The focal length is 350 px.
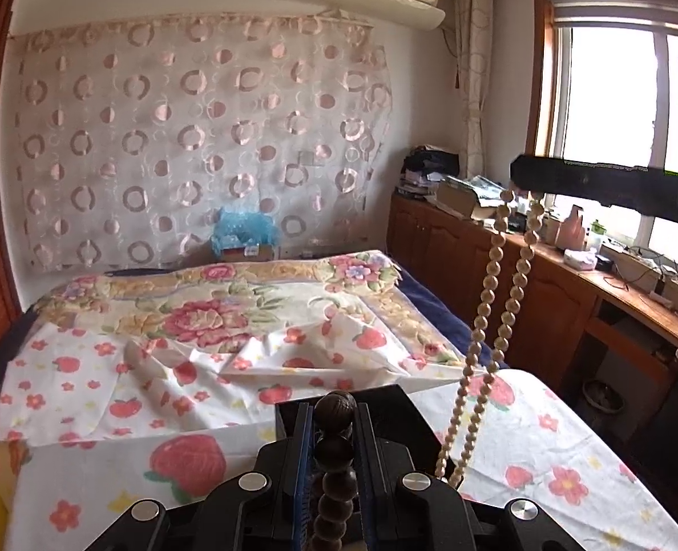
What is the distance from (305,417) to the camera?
4.13 inches

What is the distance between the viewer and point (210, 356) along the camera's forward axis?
827mm

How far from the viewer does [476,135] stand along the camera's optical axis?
1951 millimetres

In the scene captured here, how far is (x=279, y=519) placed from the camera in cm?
6.3

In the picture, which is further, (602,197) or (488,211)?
(488,211)

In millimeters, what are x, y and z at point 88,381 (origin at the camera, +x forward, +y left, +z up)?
(662, 608, -231)

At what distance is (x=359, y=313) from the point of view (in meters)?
1.166

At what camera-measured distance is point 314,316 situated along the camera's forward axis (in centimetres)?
111.0

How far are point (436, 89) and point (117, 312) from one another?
226.9 centimetres

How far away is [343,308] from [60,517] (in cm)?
105.4

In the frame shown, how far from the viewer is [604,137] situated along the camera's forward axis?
1.392 m

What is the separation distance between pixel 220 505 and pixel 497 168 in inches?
89.14

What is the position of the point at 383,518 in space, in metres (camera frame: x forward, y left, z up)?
(0.064, -0.010, -0.053)

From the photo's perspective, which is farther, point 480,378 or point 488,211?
point 488,211

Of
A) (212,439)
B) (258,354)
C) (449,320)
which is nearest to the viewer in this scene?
(212,439)

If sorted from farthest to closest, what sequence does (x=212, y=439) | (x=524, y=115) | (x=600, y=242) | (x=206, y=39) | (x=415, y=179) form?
1. (x=415, y=179)
2. (x=524, y=115)
3. (x=206, y=39)
4. (x=600, y=242)
5. (x=212, y=439)

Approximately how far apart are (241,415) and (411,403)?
1.595 ft

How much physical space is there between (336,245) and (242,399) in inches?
62.23

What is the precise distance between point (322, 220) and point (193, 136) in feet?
3.055

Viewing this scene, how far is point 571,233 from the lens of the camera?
137.5 cm

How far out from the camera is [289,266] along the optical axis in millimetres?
1397

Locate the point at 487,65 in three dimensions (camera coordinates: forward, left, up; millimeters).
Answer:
(1794, -920, 1359)

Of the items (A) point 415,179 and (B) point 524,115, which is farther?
(A) point 415,179
